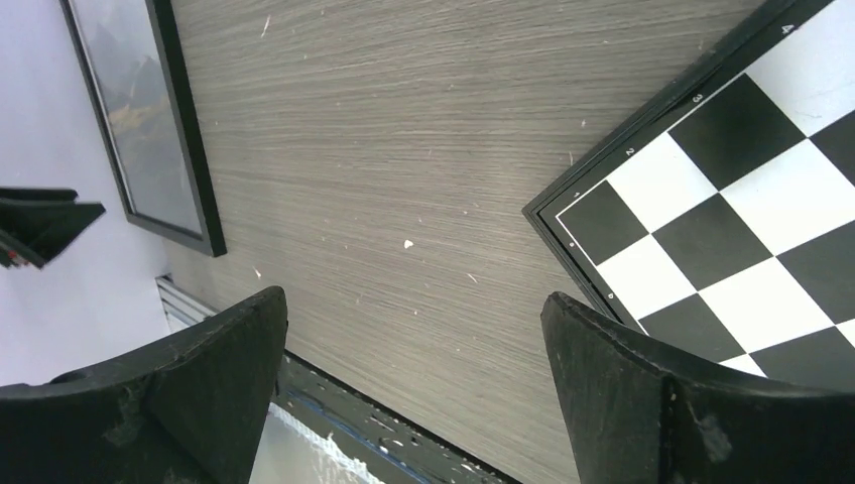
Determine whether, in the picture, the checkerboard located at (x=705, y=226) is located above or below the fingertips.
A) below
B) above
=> B) above
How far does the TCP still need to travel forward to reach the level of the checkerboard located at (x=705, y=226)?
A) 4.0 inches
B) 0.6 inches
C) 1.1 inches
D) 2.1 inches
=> D) 2.1 inches
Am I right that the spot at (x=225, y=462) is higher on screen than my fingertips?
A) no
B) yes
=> A) no
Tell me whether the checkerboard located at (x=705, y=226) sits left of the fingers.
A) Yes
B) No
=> B) No
